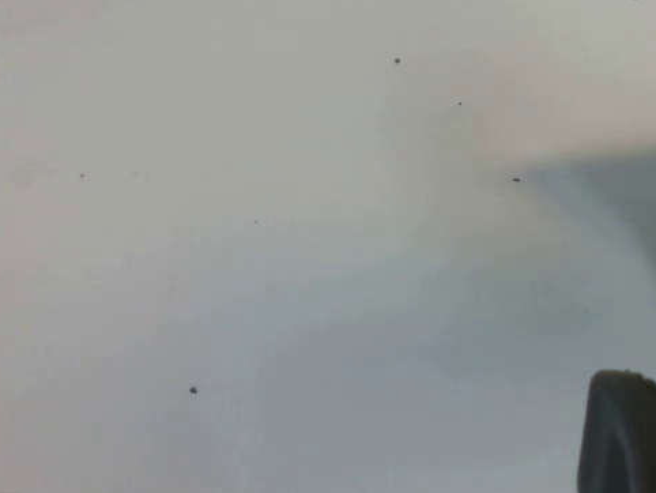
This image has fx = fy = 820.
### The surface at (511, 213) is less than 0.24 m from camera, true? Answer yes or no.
No.

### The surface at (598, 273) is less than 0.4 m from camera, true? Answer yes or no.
Yes.

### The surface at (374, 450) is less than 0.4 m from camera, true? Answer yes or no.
Yes.

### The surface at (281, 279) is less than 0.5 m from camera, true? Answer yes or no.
Yes.

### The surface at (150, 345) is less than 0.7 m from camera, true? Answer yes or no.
Yes.

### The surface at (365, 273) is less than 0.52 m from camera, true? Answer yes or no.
Yes.

